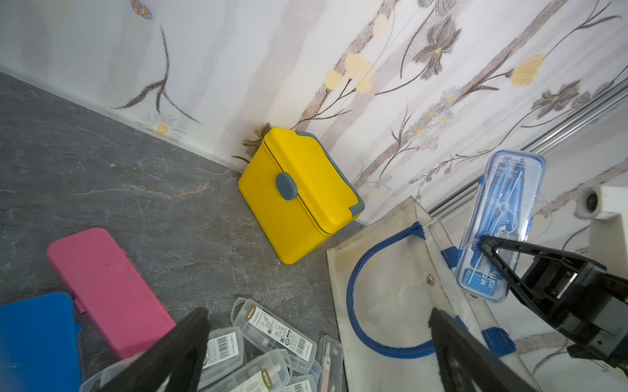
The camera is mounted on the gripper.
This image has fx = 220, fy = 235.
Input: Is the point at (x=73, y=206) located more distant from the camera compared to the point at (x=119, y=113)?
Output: no
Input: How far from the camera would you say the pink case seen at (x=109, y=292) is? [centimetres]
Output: 23.3 centimeters
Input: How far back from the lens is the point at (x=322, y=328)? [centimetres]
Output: 39.7 centimeters
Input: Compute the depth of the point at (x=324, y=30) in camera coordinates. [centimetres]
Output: 38.4 centimeters
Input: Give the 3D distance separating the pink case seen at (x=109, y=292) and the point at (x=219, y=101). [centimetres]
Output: 32.7 centimeters
